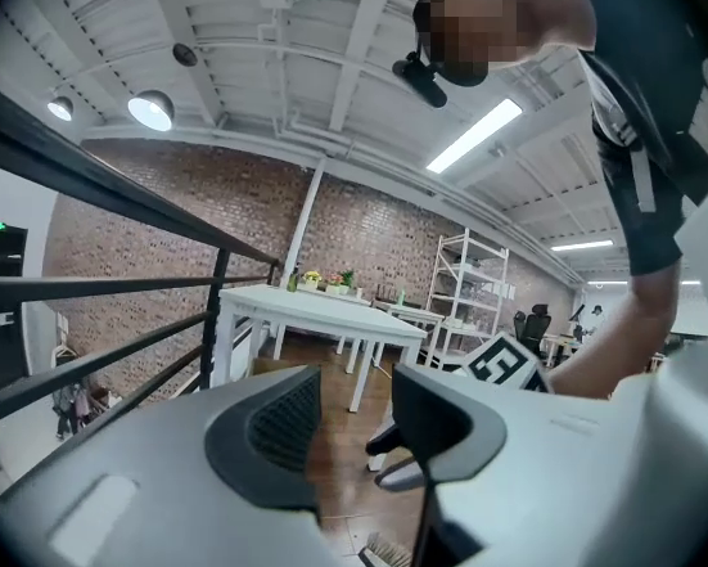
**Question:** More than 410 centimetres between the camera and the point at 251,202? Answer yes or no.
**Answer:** no

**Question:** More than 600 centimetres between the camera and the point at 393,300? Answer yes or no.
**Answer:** no

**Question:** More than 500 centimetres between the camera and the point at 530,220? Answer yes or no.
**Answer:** no

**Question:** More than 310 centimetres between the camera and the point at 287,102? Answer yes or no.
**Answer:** no

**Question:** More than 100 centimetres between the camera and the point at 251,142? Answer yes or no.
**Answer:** yes

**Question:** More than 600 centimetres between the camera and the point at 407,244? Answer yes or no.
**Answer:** no

